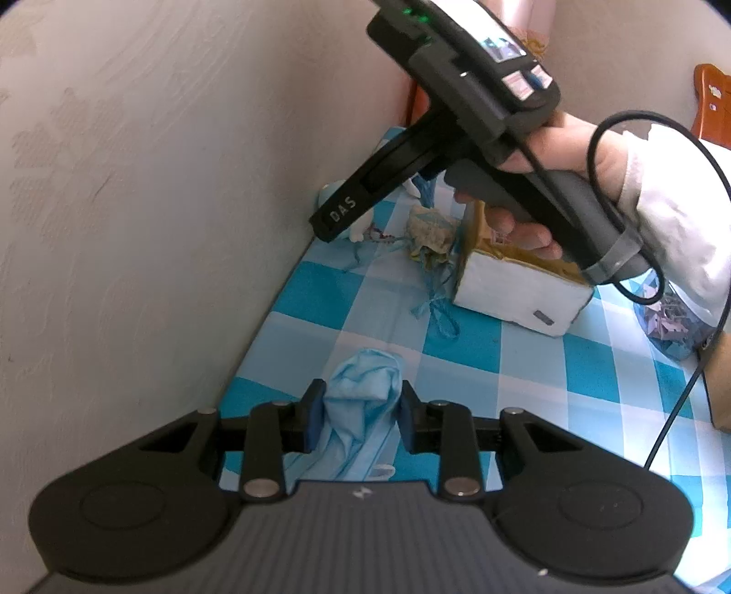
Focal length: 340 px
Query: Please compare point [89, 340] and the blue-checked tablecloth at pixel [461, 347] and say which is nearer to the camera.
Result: point [89, 340]
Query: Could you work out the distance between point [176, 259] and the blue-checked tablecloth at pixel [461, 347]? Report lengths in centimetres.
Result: 18.5 cm
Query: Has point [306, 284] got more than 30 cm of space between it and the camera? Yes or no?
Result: no
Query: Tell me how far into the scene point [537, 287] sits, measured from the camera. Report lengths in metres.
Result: 0.210 m
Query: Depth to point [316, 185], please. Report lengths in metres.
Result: 0.264 m
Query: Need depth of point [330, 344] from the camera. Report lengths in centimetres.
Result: 22.3 cm
